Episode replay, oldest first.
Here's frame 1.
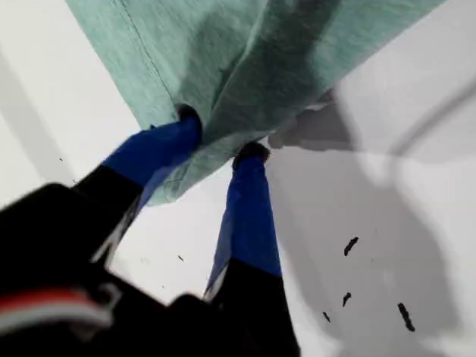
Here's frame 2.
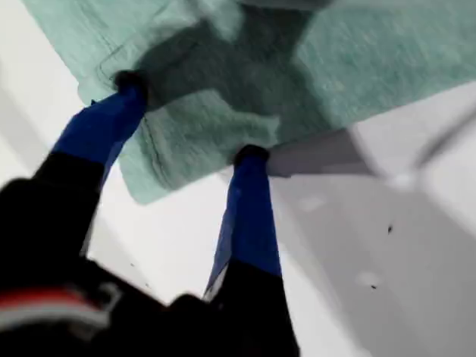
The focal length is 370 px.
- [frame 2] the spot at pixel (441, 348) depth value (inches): 6.1
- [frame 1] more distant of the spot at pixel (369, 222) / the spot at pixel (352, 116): spot at pixel (369, 222)
